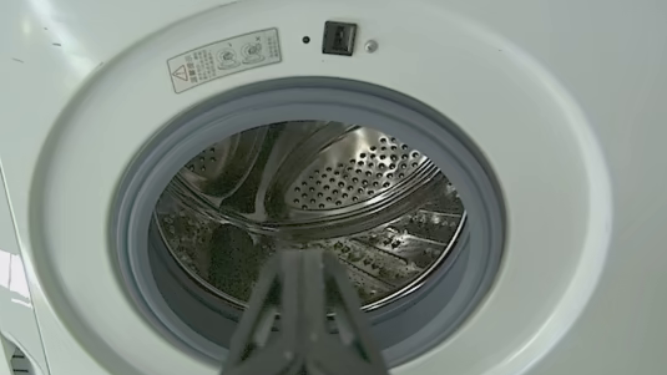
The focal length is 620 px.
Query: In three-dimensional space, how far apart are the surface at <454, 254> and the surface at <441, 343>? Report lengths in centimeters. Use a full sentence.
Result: The distance of the surface at <454, 254> from the surface at <441, 343> is about 9.5 cm.
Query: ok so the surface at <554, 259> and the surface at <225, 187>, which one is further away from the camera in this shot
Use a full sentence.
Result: Of the surface at <554, 259> and the surface at <225, 187>, the one sitting further away is the surface at <225, 187>.
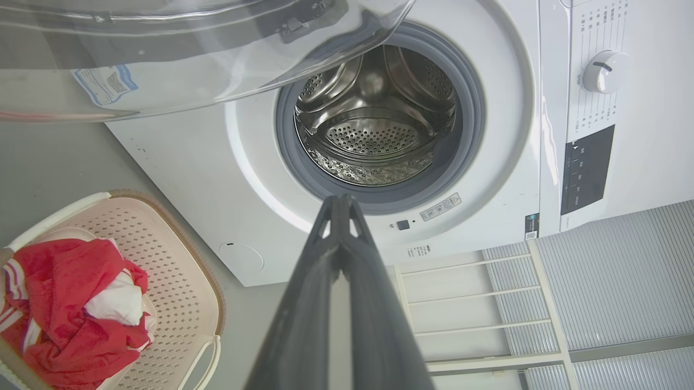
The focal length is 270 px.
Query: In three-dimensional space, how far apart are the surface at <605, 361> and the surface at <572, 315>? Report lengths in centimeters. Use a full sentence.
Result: The distance of the surface at <605, 361> from the surface at <572, 315> is about 26.9 cm.
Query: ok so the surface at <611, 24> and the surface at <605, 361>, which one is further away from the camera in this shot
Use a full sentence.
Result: Of the surface at <611, 24> and the surface at <605, 361>, the one sitting further away is the surface at <605, 361>.
